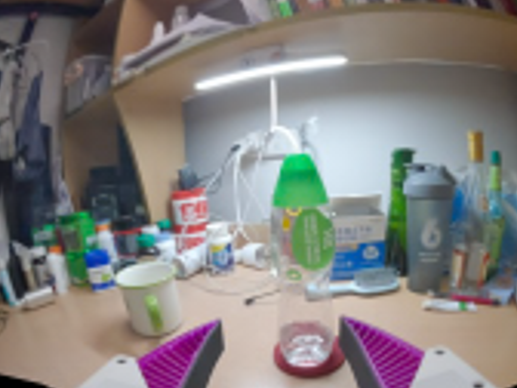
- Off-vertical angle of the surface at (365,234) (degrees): 1
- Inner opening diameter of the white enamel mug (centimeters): 9
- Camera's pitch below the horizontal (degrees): 6
